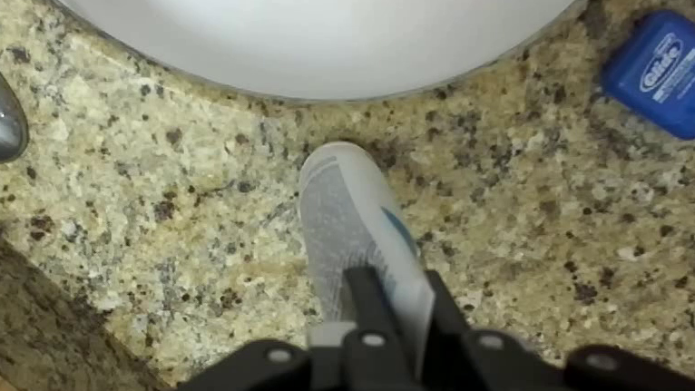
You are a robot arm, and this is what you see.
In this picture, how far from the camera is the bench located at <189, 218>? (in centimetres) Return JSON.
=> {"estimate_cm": 34.2}
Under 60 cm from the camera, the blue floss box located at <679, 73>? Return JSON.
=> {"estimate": true}
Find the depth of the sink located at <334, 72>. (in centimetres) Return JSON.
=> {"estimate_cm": 32.0}
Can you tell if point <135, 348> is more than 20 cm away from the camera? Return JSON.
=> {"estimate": true}
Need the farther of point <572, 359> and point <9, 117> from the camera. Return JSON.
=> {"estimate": "point <9, 117>"}
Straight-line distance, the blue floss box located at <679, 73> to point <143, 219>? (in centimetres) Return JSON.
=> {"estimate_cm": 25.8}
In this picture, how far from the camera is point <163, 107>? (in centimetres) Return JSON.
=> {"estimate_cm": 32.3}
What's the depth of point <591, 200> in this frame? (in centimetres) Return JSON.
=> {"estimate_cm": 34.2}
